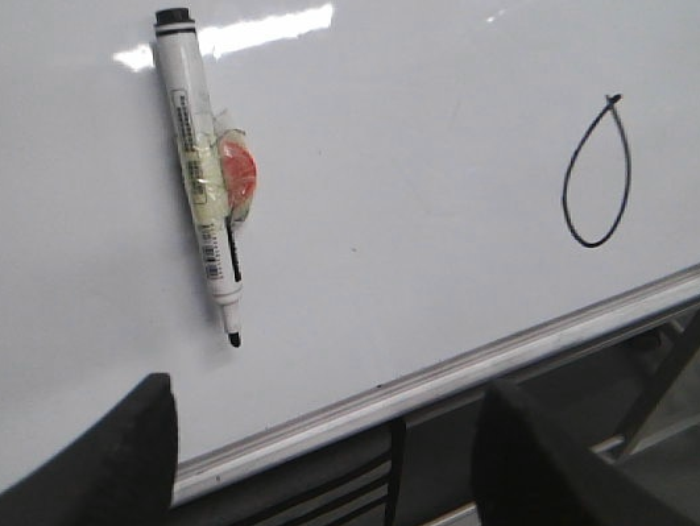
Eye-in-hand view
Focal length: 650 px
The real-world distance between the spot at x=694, y=145 and the spot at x=423, y=335 is approximately 184mm.
The depth of the spot at x=25, y=463 is 276mm.
Comparing the spot at x=423, y=335 with the spot at x=33, y=363, the object at greater depth is the spot at x=423, y=335.
The actual distance between the spot at x=400, y=197 and the spot at x=33, y=363 is close to 174mm.
The estimated depth of the spot at x=400, y=197 from the camera is 307mm.
